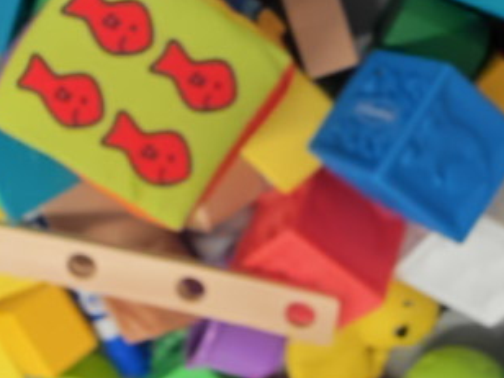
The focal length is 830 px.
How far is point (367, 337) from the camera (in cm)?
40.7
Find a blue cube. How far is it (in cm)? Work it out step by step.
Pixel: (413, 135)
Endpoints: (345, 87), (498, 189)
Size in the image = sqrt((498 - 345)^2 + (189 - 87)^2) = 184 px
Physical size ≈ 7.6 cm
Distance from the camera = focal length * physical size / size in the image = 830 * 7.6 / 184 = 34.3 cm
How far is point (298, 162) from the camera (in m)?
0.367
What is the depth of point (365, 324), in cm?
40.1
